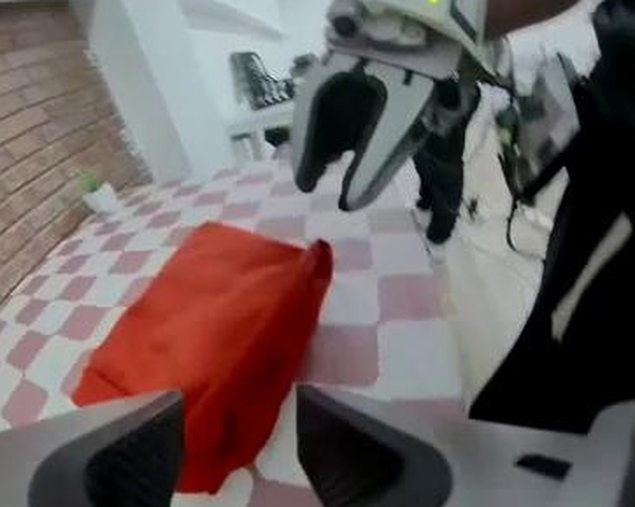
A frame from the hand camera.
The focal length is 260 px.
**Question:** camera to the spot at pixel (299, 44) distance pls
Tell me briefly.
**Answer:** The estimated depth of the spot at pixel (299, 44) from the camera is 468.2 centimetres.

**Question:** The spot at pixel (300, 107) is how far from the camera? Tell me briefly.
**Answer:** The range from the camera to the spot at pixel (300, 107) is 20.0 centimetres.

**Question:** Give me the depth of the spot at pixel (83, 107). Tell me briefly.
**Answer:** The spot at pixel (83, 107) has a depth from the camera of 55.3 centimetres.

**Question:** How far does the camera sit from the spot at pixel (442, 342)? Tell me briefly.
**Answer:** The camera sees the spot at pixel (442, 342) at a depth of 23.7 centimetres.

